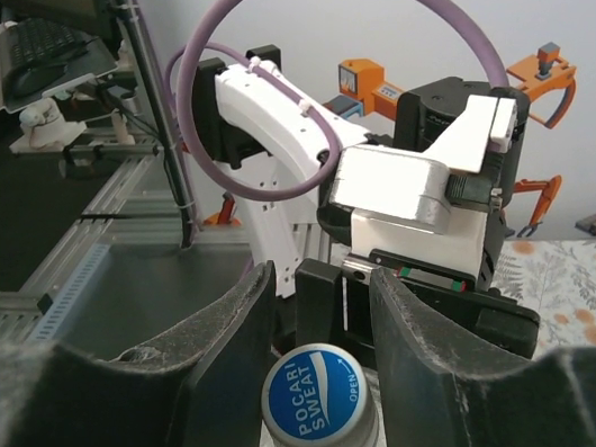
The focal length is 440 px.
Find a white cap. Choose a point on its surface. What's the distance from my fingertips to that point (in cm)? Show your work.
Where the fingertips would meet: at (322, 274), depth ≈ 14.9 cm
White cap: at (318, 405), depth ≈ 11.4 cm
Forward = object depth − fingertip depth = 11.4 − 14.9 = -3.5 cm
Right of the fingertips ≈ 0.0 cm
Down from the fingertips ≈ 2.9 cm
Straight-line distance = √(forward² + right² + down²) = √((-3.5)² + 0.0² + 2.9²) = 4.5 cm
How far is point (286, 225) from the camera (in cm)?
56.1
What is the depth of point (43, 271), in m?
0.887
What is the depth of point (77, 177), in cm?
121.2
